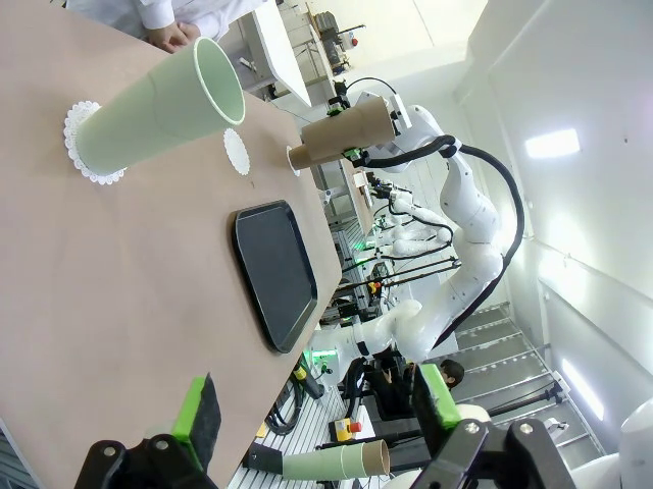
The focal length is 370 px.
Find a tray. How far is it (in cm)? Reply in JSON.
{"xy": [273, 273], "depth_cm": 75.0}
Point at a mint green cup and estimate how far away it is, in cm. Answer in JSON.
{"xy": [164, 107], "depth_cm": 26.5}
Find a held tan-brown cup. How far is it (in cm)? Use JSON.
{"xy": [342, 136], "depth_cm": 66.2}
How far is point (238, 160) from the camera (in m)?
0.716
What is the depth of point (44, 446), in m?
0.182
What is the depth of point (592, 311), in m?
2.725
